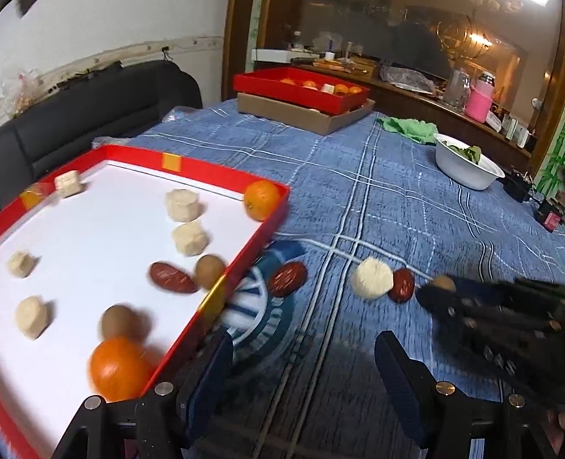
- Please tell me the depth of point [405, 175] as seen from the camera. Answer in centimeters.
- Approximately 34.2cm
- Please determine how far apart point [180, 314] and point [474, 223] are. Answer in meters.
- Approximately 0.345m
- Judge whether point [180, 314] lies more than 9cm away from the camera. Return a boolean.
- True
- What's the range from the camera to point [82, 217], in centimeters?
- Approximately 19.8cm
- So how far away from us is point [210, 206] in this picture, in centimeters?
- Approximately 23.0cm
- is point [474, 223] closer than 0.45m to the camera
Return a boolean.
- True
